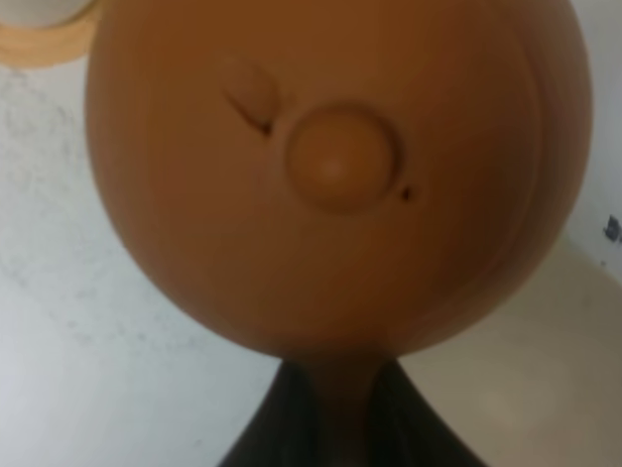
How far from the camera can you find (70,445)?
0.23m

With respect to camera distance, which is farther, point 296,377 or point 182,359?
point 182,359

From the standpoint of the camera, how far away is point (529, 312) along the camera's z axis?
244 millimetres

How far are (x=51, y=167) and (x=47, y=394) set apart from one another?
83 mm

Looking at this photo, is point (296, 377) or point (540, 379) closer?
point (296, 377)

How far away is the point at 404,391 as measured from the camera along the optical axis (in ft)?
0.33

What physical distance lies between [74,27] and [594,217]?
0.21 metres

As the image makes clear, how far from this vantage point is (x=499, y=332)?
0.791ft

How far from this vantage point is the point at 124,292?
0.747ft

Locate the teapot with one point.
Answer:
(332, 169)

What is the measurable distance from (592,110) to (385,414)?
205mm

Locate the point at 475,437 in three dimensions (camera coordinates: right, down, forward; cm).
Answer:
(6.5, 8.0, 24.1)

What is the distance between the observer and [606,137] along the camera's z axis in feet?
0.84

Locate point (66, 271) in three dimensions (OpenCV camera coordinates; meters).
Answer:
(-0.090, 0.014, 0.225)

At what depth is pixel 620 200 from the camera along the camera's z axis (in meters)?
0.26

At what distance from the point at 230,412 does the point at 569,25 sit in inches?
8.02

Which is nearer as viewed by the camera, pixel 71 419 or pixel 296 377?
pixel 296 377

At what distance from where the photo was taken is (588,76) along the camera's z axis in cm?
25.0
